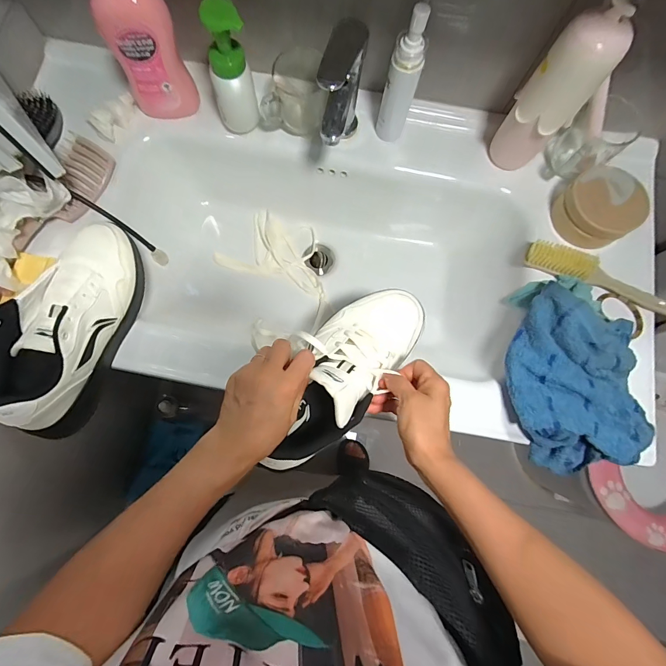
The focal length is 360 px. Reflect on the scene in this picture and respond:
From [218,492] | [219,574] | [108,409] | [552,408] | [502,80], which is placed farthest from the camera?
[108,409]

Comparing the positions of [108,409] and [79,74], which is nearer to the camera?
[79,74]

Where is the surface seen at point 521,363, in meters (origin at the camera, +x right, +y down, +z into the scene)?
(0.248, 0.040, 0.487)

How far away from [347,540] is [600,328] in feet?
1.31

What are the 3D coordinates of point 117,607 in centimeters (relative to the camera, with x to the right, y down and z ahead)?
(-15.7, 19.9, 24.8)

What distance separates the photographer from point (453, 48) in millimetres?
550

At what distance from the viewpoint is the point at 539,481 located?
1.21m

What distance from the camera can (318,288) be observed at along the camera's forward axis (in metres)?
0.64

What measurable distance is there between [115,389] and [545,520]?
1377 millimetres

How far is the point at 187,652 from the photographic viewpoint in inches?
7.91

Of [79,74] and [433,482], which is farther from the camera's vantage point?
[79,74]

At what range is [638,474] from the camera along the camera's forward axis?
1080 millimetres

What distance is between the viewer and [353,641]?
0.726ft

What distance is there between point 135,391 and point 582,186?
3.640 feet

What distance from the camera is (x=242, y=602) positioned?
0.25m

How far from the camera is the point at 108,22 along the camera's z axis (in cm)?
42.4

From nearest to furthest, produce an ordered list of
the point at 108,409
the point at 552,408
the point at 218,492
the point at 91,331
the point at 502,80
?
1. the point at 218,492
2. the point at 91,331
3. the point at 552,408
4. the point at 502,80
5. the point at 108,409

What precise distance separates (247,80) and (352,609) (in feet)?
2.02

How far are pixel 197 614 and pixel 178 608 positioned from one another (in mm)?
13

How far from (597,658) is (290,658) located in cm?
19.4

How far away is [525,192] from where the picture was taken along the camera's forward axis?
1.901 ft

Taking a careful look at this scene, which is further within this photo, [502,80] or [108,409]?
[108,409]

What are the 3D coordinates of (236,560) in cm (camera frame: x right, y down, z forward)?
(-8.1, 18.9, 28.9)
